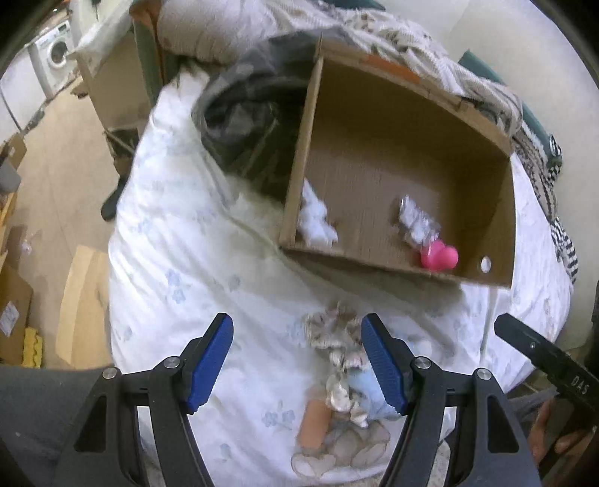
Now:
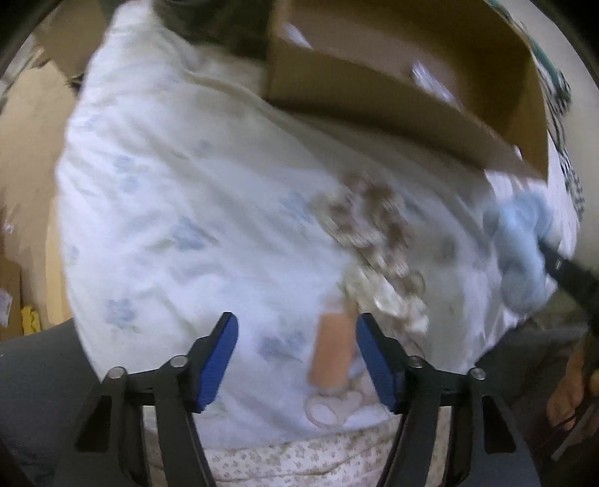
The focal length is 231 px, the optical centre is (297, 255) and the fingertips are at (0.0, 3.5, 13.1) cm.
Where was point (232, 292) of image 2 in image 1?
[248, 382]
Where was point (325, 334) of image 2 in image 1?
[309, 413]
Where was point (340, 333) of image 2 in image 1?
[319, 413]
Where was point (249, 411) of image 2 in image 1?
[249, 460]
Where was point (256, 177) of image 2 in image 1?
[271, 308]
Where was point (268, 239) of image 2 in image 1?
[276, 351]
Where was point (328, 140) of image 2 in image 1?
[321, 279]
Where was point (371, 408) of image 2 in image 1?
[343, 469]
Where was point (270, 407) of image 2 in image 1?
[266, 458]
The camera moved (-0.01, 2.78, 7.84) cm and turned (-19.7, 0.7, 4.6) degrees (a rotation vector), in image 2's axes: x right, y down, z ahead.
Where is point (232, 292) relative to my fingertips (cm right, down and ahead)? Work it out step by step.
Same point in image 1: (248, 382)
Lens distortion: too large to triangulate
Depth by eye ≈ 13.9 cm
Right of the camera ≈ -4.0 cm
Down from the camera ≈ 2.4 cm
Offset = (right, down, depth) - fingertips = (-4.0, 2.4, 13.9) - (0.0, 3.5, 13.1) = (-4.0, -1.1, 0.8) cm
Between the fingers? maybe
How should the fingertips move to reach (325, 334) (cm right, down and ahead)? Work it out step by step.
Same point in image 1: (309, 413)
Lens distortion: too large to triangulate
Depth by eye ≈ 15.1 cm
Right of the camera ≈ 2.0 cm
Down from the camera ≈ 5.4 cm
Offset = (right, down, depth) - fingertips = (2.0, 5.4, 15.1) - (0.0, 3.5, 13.1) = (2.0, 1.9, 2.0) cm
Between the fingers? no
